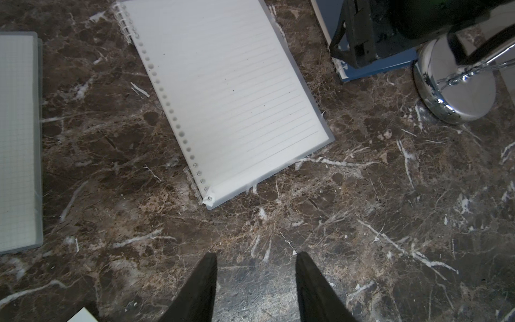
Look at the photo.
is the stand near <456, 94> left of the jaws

No

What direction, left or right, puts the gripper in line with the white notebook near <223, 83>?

Left

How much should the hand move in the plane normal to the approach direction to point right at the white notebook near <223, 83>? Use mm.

42mm to the left, then 65mm up

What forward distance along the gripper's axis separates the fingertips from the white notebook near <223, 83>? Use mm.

189mm

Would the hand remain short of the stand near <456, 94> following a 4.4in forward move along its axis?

Yes

